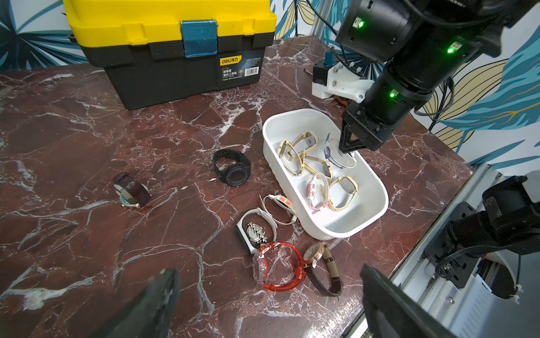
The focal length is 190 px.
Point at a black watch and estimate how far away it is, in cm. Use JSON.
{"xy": [235, 175], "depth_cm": 33.3}
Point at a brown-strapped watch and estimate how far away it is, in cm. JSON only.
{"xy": [317, 251], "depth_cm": 28.4}
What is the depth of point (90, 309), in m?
0.229
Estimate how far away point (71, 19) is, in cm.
26.5
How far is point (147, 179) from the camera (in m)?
0.328
